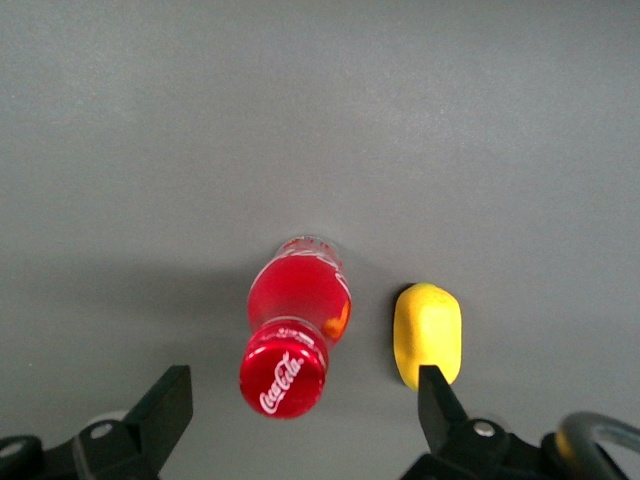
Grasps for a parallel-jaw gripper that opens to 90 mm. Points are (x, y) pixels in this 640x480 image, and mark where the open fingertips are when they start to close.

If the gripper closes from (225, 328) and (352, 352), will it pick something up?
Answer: Yes

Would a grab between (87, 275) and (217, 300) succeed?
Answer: No

